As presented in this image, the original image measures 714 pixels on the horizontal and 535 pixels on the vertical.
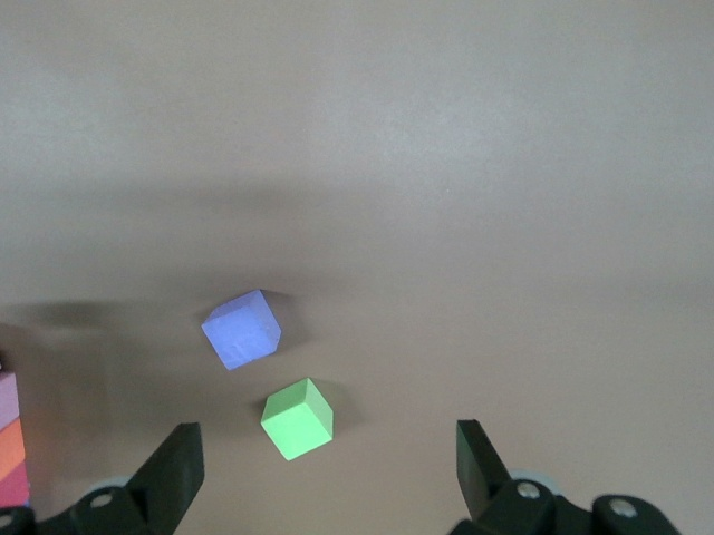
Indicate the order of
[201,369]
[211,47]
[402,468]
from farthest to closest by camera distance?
[402,468] > [201,369] > [211,47]

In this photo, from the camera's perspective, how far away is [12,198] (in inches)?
18.67

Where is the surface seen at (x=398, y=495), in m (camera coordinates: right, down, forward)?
(0.053, 0.310, 0.587)

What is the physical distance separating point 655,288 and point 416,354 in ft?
0.989

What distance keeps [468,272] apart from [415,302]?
7.1 cm

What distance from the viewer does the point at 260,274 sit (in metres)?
0.503

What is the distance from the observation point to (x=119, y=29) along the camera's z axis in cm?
43.5

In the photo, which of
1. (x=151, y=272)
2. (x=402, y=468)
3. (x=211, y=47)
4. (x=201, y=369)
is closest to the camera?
(x=211, y=47)

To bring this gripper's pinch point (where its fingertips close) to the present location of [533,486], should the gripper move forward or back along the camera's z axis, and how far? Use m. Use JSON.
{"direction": "back", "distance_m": 0.060}

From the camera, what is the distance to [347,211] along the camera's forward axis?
487 mm

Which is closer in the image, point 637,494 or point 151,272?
point 151,272

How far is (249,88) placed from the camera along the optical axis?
452 mm

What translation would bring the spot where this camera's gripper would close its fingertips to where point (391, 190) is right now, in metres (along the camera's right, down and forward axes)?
(0.046, -0.148, 0.319)

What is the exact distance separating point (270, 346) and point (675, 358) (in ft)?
1.662

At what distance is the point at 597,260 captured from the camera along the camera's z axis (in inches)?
20.06

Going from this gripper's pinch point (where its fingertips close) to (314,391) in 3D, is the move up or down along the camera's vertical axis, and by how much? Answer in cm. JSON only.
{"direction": "down", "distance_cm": 8.9}

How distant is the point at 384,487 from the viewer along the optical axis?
58.3 centimetres

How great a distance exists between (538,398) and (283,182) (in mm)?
418

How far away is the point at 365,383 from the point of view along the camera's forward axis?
54.3cm

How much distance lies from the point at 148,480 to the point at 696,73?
60.5 cm

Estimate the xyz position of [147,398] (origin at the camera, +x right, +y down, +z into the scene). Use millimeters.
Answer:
(-268, 163, 541)

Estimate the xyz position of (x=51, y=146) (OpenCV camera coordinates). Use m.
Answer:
(-0.333, -0.133, 0.462)

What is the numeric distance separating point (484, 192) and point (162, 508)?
44.4 cm

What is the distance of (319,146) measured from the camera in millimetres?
469

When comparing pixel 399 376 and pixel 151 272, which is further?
pixel 399 376

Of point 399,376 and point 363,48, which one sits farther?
point 399,376

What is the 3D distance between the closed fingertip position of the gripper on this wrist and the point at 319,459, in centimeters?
45.2
